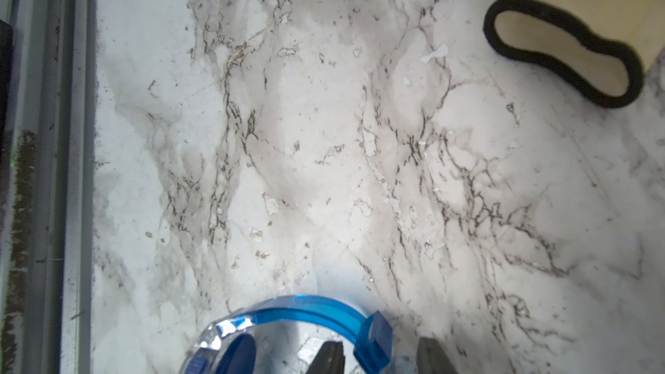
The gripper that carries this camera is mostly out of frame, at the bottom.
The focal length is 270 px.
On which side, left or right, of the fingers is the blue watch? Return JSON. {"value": "left"}
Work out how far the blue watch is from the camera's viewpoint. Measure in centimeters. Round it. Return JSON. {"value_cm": 9}
